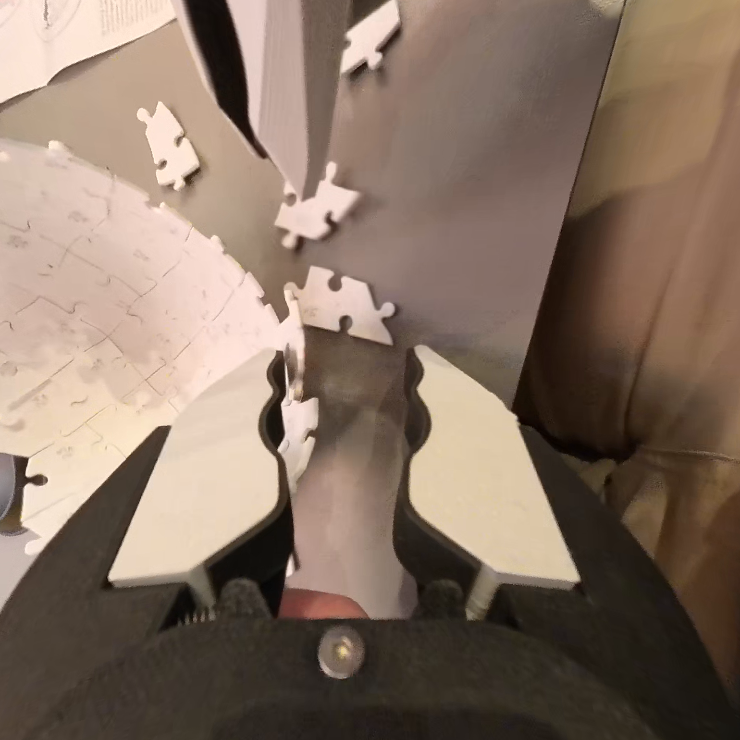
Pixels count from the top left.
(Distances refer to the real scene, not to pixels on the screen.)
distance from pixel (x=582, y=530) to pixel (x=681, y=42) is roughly 189mm
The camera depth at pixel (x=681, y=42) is 156mm.
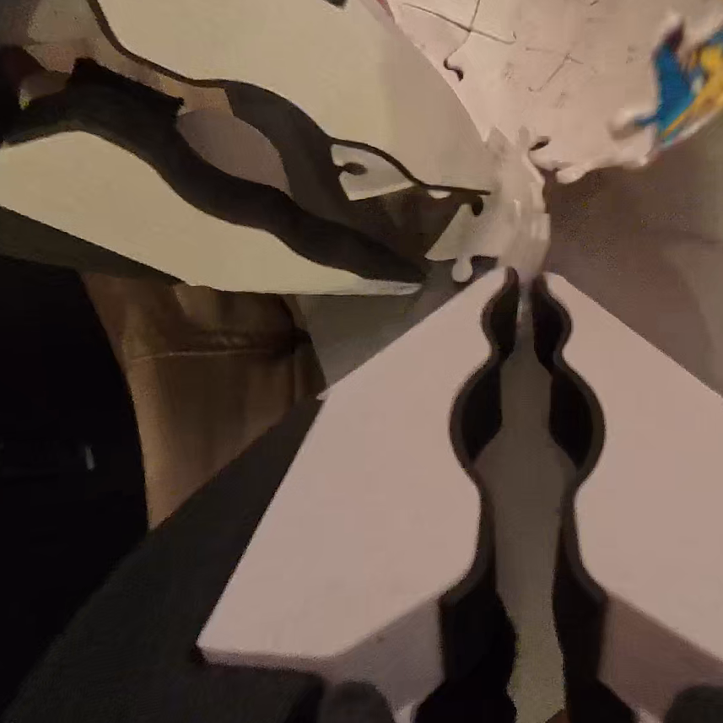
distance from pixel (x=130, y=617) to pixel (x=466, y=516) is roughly 35mm
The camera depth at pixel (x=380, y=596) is 71mm.
